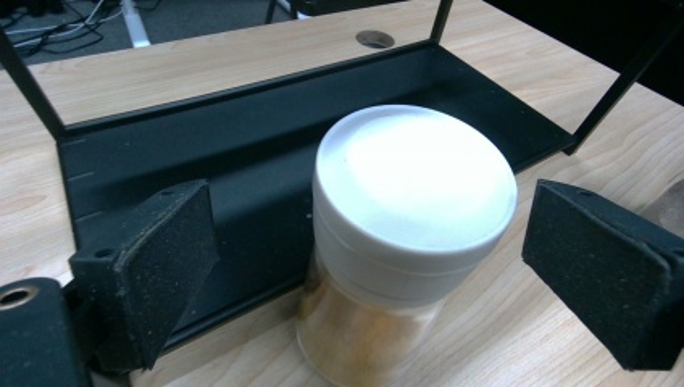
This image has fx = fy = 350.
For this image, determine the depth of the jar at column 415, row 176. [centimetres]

9.4 cm.

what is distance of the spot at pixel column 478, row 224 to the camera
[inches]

3.4 in.

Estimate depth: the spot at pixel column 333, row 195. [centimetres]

9.0 cm.

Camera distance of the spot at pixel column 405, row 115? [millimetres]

111 mm.

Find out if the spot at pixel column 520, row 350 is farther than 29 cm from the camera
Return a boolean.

False

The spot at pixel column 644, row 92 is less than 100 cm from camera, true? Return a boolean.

True

